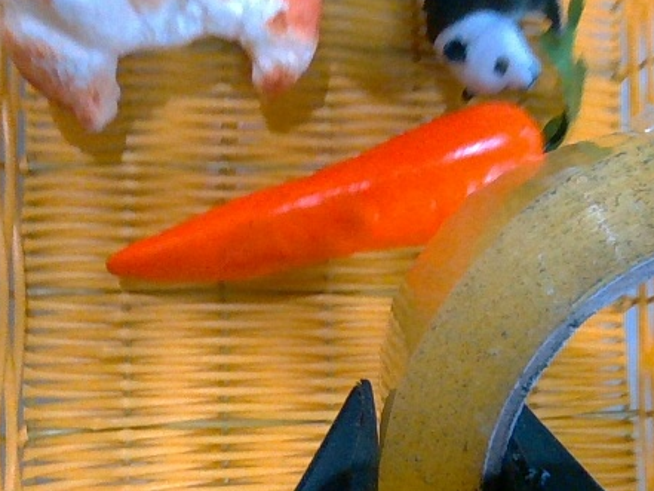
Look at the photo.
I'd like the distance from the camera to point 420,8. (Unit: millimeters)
About 223 mm.
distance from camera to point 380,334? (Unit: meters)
I'd say 0.209 m.
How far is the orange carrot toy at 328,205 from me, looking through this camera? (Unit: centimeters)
Looks like 18.5 cm.
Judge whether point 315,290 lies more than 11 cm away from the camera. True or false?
True.
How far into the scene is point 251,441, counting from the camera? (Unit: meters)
It's about 0.201 m away.
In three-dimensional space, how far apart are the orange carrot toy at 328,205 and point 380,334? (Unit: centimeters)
My estimate is 5.4 cm.
